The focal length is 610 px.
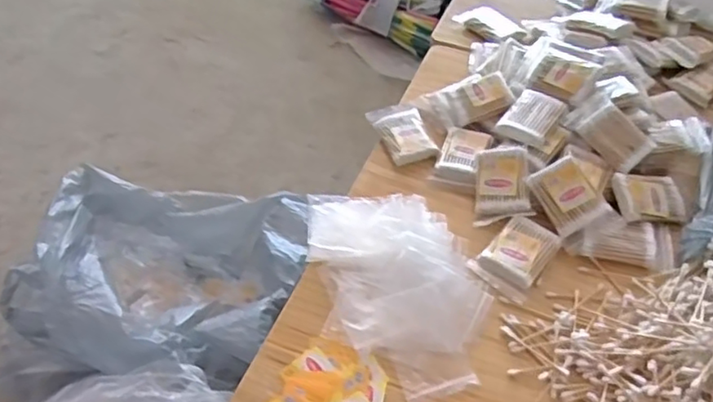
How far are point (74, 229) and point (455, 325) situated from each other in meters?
0.734

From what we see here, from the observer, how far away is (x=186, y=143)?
150.1cm

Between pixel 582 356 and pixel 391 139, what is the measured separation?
0.310 m

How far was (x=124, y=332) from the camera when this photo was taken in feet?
2.791

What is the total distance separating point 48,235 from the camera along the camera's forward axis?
3.315 ft

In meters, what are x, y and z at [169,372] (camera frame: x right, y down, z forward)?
(-0.260, 0.239, 0.848)

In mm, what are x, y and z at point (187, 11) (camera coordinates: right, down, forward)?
(-491, -548, 1770)

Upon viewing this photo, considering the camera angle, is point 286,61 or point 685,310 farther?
point 286,61

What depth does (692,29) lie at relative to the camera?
0.819 meters

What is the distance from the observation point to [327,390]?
0.511 m

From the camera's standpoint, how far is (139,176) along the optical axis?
4.666 ft

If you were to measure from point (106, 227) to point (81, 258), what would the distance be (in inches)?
8.90

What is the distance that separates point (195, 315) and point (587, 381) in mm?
656

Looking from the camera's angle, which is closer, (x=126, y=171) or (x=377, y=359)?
(x=377, y=359)

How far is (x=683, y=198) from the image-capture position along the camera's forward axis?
0.633m

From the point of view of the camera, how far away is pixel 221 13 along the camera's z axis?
1772mm

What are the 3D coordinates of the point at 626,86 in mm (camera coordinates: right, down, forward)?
(305, -130, 689)

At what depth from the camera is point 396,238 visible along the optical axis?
0.580 meters

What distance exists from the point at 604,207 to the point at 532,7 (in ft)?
1.364

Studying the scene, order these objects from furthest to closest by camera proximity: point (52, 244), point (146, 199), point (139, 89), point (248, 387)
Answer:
point (139, 89) → point (146, 199) → point (52, 244) → point (248, 387)

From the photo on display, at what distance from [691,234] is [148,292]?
88.8cm

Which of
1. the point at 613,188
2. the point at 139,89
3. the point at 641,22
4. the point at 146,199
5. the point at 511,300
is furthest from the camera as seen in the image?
the point at 139,89
